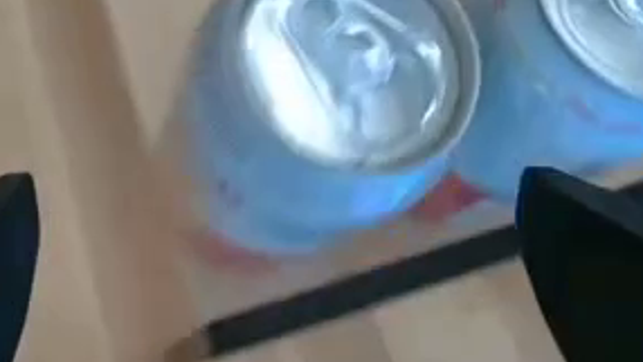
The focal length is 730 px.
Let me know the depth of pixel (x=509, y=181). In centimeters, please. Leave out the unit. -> 20.9
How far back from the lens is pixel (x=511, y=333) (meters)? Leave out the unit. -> 0.437
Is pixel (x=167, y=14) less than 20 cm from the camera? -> No
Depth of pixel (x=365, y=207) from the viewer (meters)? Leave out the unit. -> 0.161
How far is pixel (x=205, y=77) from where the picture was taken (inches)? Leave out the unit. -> 6.0
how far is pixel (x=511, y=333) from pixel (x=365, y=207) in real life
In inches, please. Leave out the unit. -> 11.9
